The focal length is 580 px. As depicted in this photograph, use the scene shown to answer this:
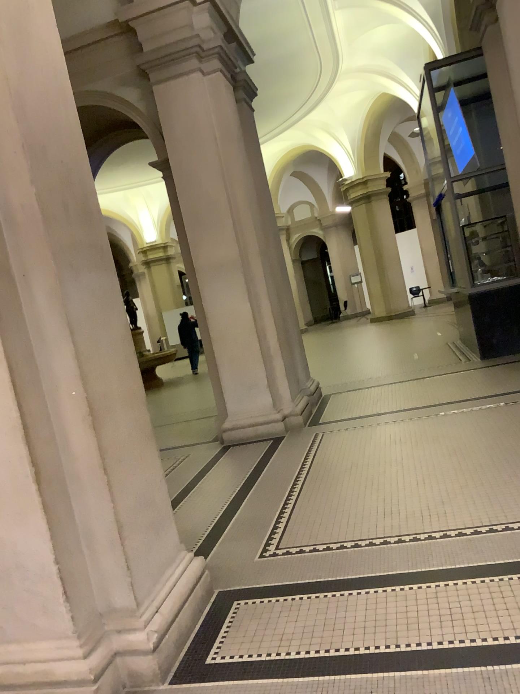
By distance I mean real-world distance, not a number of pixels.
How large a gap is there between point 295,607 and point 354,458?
218 centimetres

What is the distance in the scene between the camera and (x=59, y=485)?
92.4 inches

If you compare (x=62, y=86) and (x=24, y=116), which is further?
(x=62, y=86)

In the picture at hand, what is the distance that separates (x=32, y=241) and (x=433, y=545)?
240 centimetres

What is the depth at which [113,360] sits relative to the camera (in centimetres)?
265

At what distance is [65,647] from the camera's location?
230cm

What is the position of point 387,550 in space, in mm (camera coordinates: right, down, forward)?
(671, 1100, 3014)

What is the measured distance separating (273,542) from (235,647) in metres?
1.01

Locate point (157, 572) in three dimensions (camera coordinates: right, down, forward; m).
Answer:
(-0.45, 1.02, 2.53)

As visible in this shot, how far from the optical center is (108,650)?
2314mm

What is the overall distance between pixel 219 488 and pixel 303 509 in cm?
107

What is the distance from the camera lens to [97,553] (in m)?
2.42

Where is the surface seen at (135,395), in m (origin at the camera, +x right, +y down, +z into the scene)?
(-0.60, 0.27, 2.79)

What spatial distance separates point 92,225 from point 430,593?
2.24 m

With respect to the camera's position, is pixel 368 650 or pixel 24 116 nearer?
pixel 368 650

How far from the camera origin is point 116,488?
2.47 meters

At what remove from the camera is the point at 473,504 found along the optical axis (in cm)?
334

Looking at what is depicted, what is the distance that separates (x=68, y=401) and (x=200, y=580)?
1.23 meters

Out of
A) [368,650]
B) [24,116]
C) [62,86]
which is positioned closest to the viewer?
[368,650]

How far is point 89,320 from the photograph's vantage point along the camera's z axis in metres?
2.53

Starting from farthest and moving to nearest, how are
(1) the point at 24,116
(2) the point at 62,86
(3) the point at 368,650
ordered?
1. (2) the point at 62,86
2. (1) the point at 24,116
3. (3) the point at 368,650

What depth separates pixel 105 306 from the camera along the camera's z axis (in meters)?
2.72
